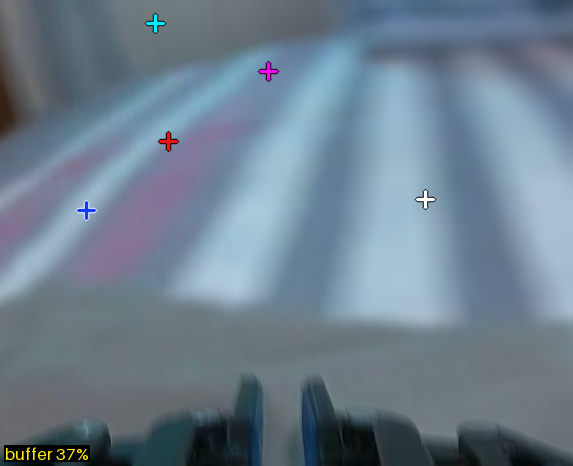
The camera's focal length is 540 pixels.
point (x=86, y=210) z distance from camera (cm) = 46
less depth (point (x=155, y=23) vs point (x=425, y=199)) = point (x=425, y=199)
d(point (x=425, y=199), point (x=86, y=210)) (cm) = 30
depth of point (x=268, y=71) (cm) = 82
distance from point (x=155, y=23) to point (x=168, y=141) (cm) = 114
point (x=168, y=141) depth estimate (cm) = 58
